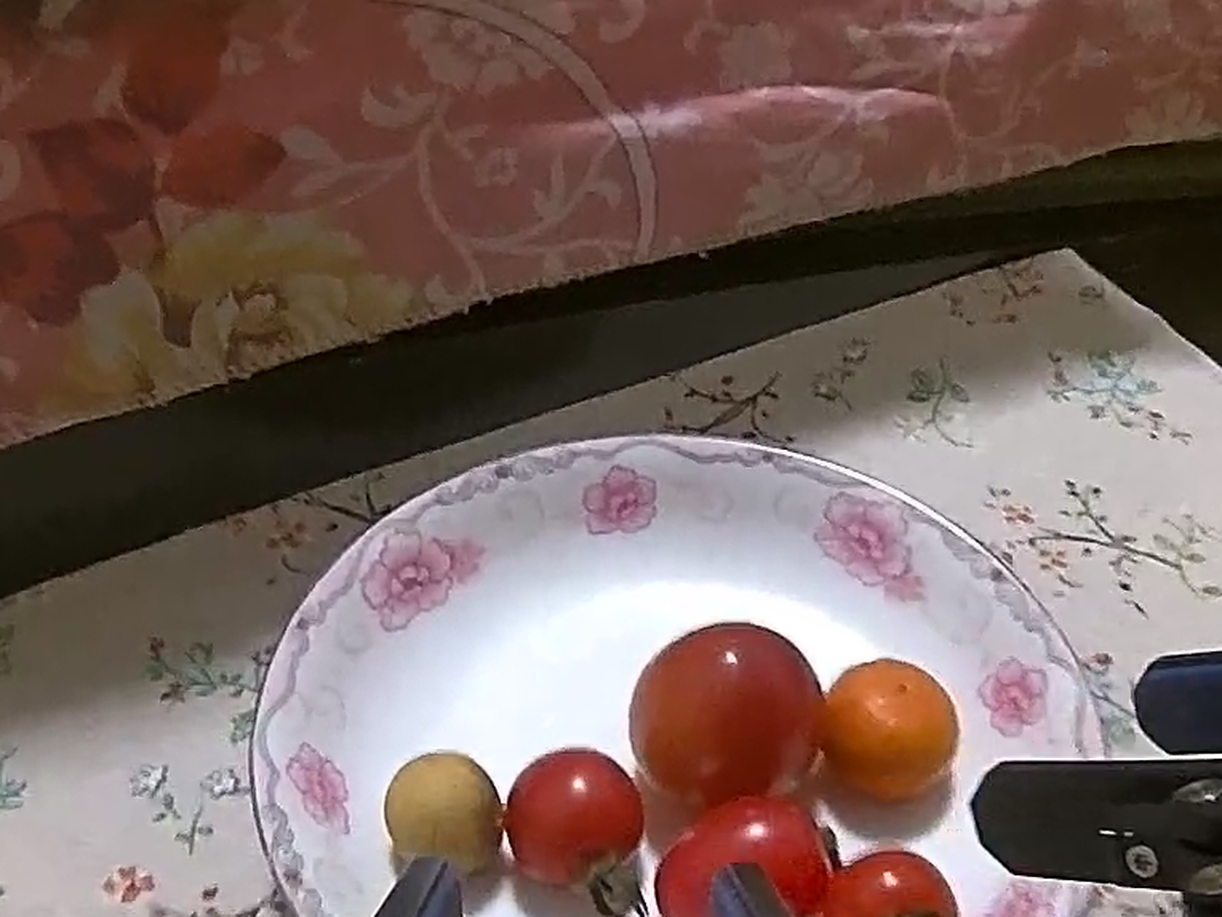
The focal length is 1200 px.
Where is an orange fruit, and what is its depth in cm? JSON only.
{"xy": [885, 727], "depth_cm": 25.4}
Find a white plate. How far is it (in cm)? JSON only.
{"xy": [495, 624], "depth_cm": 29.9}
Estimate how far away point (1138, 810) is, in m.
0.154
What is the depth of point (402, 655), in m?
0.283
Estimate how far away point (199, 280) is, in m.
0.280
